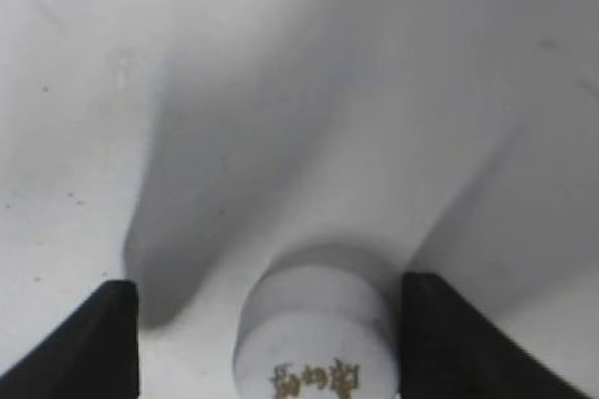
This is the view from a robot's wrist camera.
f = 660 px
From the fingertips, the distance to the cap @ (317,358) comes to 16 mm.
